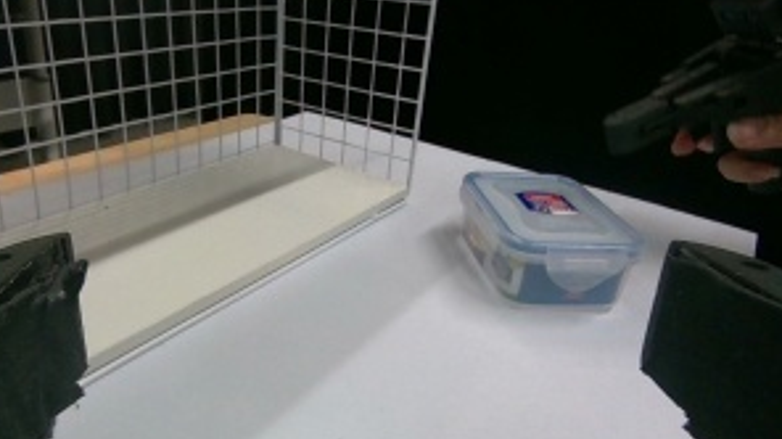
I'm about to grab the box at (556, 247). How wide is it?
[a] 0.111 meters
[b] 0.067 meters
a
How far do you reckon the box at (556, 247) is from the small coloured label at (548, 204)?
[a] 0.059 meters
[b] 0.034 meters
a
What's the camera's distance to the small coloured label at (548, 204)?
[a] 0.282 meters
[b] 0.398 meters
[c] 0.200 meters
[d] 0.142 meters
b
